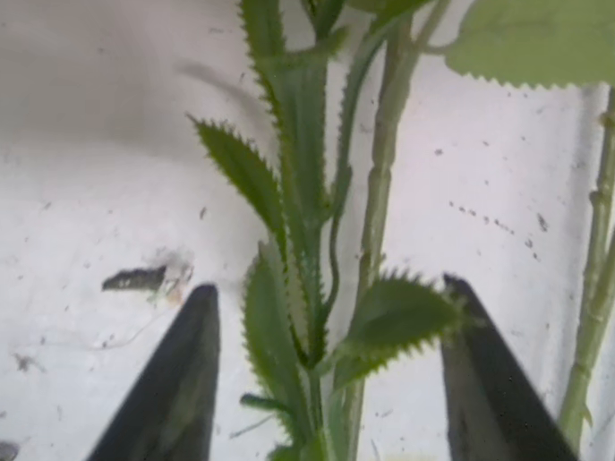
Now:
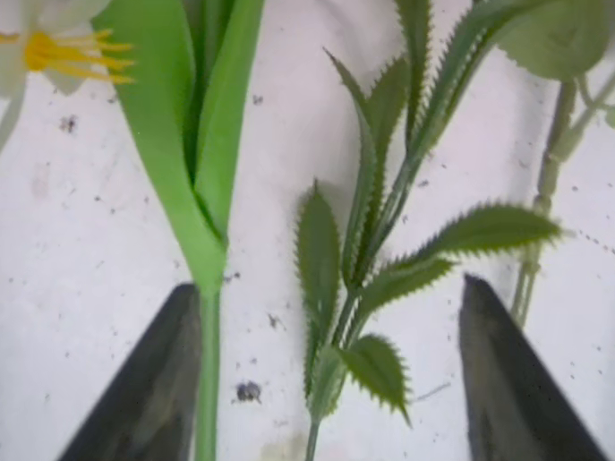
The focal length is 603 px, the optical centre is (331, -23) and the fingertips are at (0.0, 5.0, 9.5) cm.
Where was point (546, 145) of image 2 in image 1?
[378, 103]
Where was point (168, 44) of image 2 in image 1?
out of view
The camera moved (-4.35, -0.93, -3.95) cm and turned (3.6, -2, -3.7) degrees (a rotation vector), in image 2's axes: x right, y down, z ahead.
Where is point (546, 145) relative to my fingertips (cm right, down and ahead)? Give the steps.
Match in image 1: (378, 103)
Lens distortion: small
Without the rotation = (378, 103) rotated by (-3.6, 2, 3.7) degrees = (390, 147)
Parallax in x = 390 - 546 = -156 px
Pixels from centre = 390 - 331 = 59 px
Depth = (focal length * move right - pixels from centre * move ahead) / parallax = (603 * (-4.35) - 59 * (-3.95)) / (-156) = (-2623.05 - (-233.05)) / (-156) = -2390 / (-156) = 15.3 cm
Right of the camera: about 5.5 cm
Down from the camera: about 4.0 cm
Offset = (right, down, depth) - fingertips = (5.5, 4.0, 15.3) - (0.0, 5.0, 9.5) = (5.5, -1.0, 5.8) cm
Between the fingers? no
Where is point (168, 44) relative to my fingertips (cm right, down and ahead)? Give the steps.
Match in image 1: out of view, so can't triangulate
Depth by eye: about 11.6 cm
Right of the camera = (x - centre x) * depth / focal length = (168 - 331) * 11.6 / 603 = -3.1 cm
Down from the camera = (y - centre y) * depth / focal length = (44 - (-23)) * 11.6 / 603 = 1.3 cm
Offset = (right, down, depth) - fingertips = (-3.1, 1.3, 11.6) - (0.0, 5.0, 9.5) = (-3.1, -3.7, 2.1) cm
Between the fingers? no
